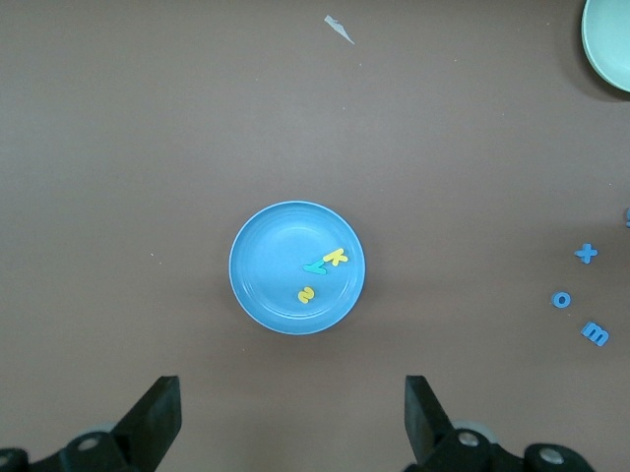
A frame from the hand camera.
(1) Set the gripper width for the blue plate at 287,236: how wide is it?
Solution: Best guess: 19.6 cm.
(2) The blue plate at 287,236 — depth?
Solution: The blue plate at 287,236 sits about 56.7 cm away.
